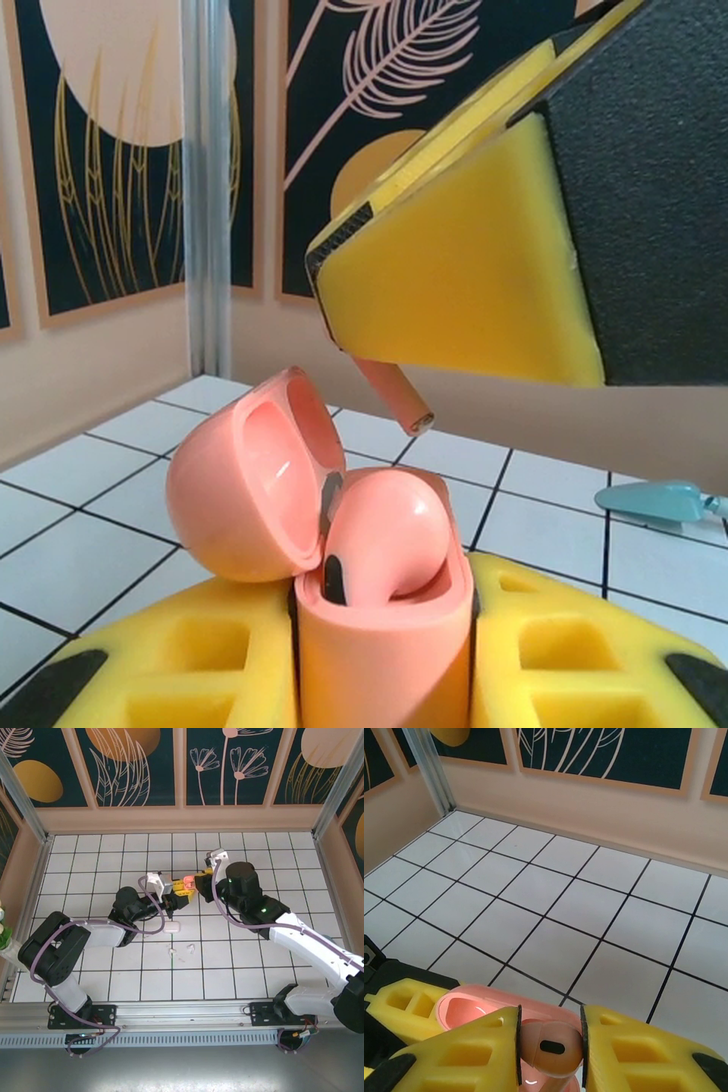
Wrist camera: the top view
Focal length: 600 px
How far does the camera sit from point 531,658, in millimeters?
Looks like 68 millimeters.

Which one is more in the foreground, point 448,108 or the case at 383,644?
That would be the case at 383,644.

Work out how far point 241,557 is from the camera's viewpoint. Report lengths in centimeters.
6.5 centimeters from the camera.

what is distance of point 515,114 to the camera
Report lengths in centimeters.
It's 7.1 centimeters away.

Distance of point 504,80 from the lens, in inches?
It's 4.3 inches away.

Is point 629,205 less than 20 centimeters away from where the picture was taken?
Yes

